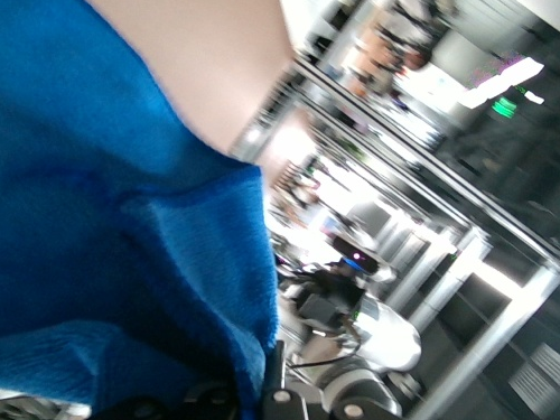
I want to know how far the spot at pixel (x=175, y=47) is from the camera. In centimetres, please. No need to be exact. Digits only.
80

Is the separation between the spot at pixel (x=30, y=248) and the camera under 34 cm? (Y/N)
Y

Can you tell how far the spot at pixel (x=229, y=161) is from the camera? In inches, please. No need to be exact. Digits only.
8

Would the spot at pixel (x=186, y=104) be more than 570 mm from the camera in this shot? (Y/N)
Y

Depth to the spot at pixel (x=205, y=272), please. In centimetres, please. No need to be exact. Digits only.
16

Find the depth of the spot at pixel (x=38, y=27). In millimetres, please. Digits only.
191

